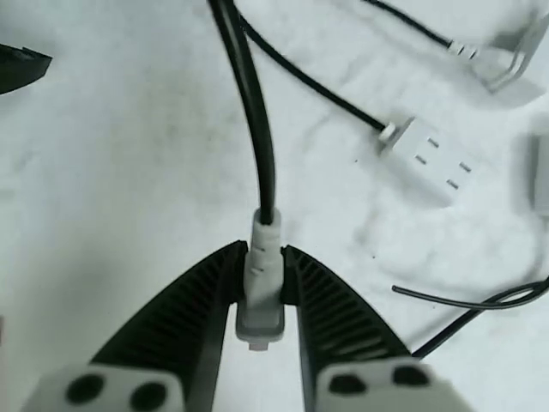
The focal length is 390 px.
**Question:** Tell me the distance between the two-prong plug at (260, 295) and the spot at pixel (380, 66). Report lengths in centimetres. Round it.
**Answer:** approximately 18 centimetres

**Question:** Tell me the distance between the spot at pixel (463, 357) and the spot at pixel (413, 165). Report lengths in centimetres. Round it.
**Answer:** approximately 11 centimetres

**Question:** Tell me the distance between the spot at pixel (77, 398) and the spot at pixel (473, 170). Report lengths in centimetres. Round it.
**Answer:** approximately 21 centimetres

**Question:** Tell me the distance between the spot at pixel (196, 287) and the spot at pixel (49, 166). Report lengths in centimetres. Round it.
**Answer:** approximately 16 centimetres

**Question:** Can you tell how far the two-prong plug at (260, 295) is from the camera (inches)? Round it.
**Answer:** approximately 5 inches

